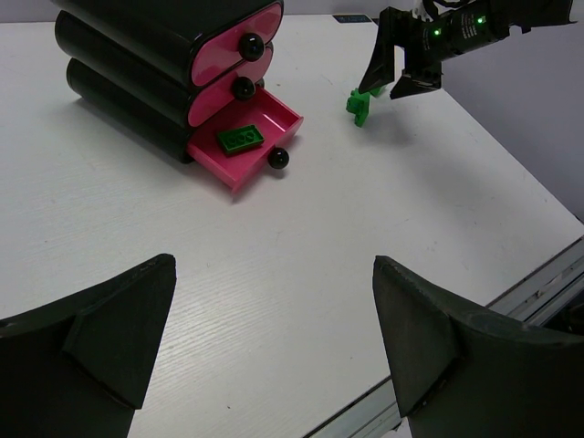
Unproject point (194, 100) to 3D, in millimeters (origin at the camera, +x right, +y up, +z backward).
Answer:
(-100, 135, -396)

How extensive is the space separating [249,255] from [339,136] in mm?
283

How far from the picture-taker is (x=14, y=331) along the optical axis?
0.226 feet

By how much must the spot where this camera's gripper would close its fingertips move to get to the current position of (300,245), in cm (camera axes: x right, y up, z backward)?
(2.5, -1.2, -31.4)

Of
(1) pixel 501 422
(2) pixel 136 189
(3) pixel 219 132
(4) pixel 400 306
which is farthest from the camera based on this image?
(3) pixel 219 132

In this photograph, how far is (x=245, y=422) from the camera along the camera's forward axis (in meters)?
0.336

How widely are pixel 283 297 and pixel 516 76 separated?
680 millimetres

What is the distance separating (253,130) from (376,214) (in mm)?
220

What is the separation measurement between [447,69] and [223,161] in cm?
64.1

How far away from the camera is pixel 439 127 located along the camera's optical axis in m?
0.697

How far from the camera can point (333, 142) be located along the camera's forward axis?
588mm

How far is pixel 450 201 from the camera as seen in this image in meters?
0.585

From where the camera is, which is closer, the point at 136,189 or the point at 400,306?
the point at 400,306

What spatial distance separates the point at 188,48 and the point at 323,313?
316mm

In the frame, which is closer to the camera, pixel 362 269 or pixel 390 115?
pixel 362 269

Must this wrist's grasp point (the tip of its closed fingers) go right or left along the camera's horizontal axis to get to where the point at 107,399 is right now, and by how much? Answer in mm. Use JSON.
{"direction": "left", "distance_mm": 42}

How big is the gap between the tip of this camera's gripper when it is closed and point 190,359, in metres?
0.253

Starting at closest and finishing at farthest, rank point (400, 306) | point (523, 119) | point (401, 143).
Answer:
1. point (400, 306)
2. point (401, 143)
3. point (523, 119)

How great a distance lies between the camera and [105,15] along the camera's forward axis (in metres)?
0.358

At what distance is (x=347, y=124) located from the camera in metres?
0.626

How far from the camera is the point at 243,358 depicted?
0.367 metres

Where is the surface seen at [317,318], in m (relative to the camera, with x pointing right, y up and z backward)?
(0.037, -0.110, -0.413)

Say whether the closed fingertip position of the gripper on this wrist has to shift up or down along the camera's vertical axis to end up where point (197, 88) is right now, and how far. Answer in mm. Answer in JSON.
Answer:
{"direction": "up", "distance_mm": 161}

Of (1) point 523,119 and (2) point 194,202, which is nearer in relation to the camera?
(2) point 194,202

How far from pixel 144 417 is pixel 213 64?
35.5 cm

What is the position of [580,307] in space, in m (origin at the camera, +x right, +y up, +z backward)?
(0.405, -0.116, -0.485)

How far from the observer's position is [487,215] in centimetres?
59.2
